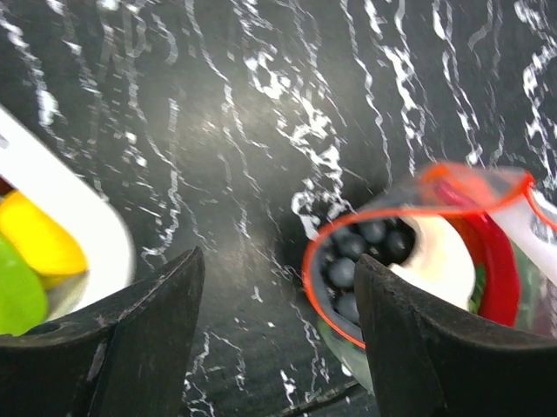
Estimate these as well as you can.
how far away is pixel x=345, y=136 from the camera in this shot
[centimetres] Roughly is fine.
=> That's 37 centimetres.
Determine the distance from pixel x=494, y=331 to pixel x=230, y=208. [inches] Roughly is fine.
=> Somewhere around 11 inches.
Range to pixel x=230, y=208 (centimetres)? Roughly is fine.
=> 35 centimetres.
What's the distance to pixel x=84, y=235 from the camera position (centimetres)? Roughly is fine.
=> Roughly 19 centimetres from the viewpoint.
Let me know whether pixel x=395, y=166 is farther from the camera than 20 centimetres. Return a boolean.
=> true
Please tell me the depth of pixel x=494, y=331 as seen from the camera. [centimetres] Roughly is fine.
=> 7 centimetres or so.
